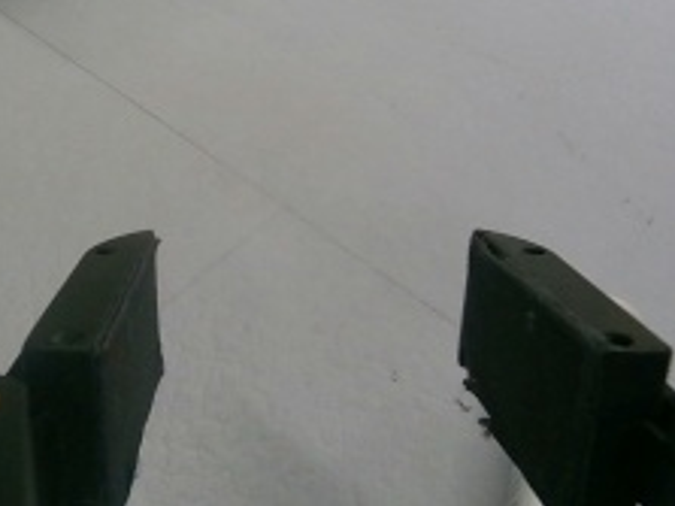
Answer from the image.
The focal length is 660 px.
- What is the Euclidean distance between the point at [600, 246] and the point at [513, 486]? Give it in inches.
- Approx. 3.1 inches
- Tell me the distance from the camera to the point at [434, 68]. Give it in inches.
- Approx. 9.7 inches
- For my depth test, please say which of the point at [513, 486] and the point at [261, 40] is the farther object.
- The point at [261, 40]
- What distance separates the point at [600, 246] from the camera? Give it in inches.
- Approx. 7.8 inches
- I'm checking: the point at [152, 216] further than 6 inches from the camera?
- Yes
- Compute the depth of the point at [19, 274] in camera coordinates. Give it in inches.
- Approx. 6.9 inches
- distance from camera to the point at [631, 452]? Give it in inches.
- Approx. 3.0 inches
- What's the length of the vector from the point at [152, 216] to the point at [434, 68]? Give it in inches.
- Approx. 4.7 inches
